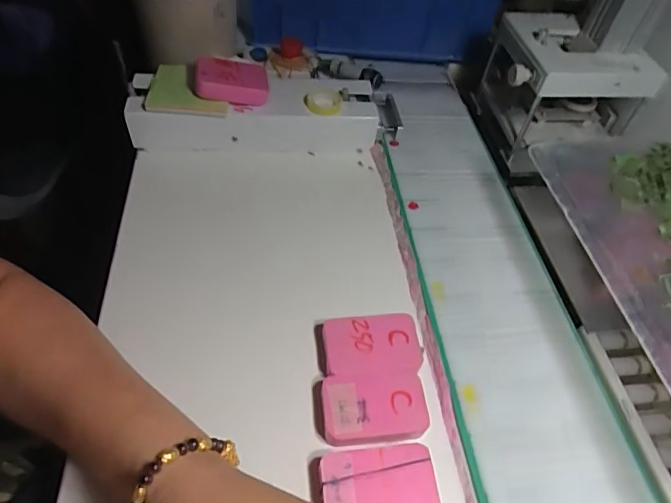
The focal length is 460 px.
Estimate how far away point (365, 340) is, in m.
0.342
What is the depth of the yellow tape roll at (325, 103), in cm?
49.7
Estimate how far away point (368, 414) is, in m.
0.317
